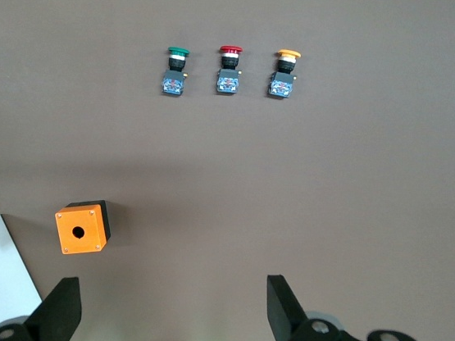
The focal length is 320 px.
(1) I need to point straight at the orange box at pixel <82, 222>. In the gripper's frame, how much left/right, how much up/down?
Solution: 18.3 cm to the left and 8.5 cm down
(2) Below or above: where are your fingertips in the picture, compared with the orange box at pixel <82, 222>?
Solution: Below
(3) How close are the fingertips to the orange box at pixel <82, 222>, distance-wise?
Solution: Around 43.7 cm
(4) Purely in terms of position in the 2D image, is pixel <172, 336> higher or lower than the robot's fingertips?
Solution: Lower
